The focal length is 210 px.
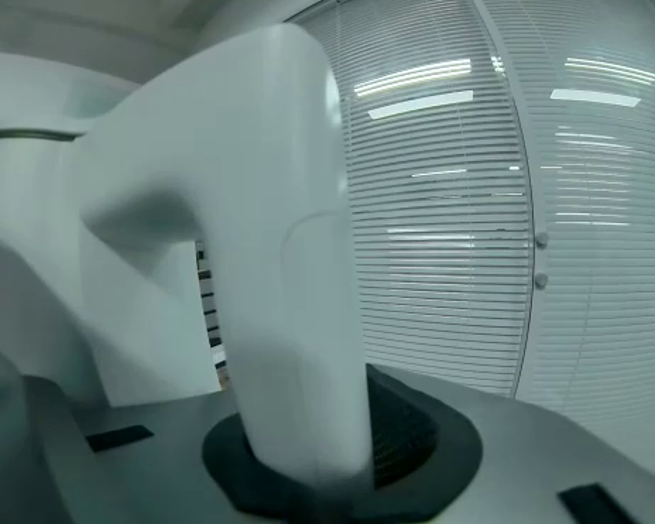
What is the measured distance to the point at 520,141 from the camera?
0.388 m

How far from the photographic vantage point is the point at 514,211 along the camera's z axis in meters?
0.422

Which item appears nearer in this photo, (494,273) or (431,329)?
(494,273)

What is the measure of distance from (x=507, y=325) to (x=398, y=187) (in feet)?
1.654

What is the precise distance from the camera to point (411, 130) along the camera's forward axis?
1.820 ft

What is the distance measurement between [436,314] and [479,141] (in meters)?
0.506

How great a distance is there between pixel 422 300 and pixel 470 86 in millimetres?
666

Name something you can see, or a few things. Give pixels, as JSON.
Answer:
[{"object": "handle", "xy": [280, 271]}]

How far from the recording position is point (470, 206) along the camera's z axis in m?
0.486

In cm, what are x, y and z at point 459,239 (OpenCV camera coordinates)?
(35.5, -6.2, 50.9)

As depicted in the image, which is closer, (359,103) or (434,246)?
(434,246)

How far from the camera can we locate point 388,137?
1.953 feet

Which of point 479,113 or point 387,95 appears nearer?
point 479,113

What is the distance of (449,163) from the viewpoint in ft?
1.658

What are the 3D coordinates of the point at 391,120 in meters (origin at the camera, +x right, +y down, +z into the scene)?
(0.195, -0.452, 0.584)

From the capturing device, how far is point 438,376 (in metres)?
0.554

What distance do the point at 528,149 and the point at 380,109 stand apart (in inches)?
18.40

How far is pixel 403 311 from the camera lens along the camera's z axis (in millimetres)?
609
